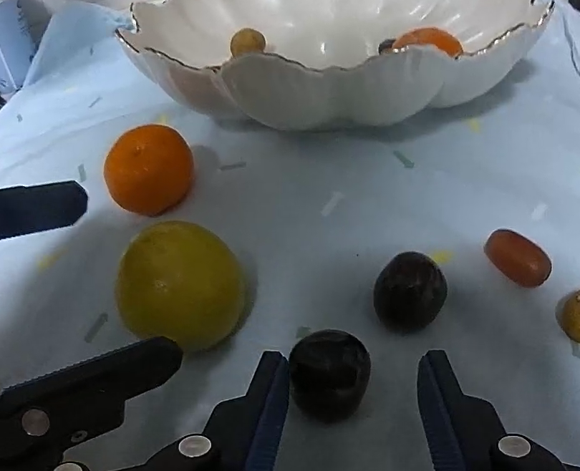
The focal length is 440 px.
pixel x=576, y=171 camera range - 18.8 centimeters
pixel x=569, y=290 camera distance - 14.6 centimeters
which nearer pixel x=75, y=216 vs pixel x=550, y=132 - pixel x=75, y=216
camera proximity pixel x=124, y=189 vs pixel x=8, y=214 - pixel x=8, y=214
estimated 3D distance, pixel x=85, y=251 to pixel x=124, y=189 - 3.8 centimeters
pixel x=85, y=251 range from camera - 20.7 centimeters
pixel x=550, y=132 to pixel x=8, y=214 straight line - 26.5 centimeters
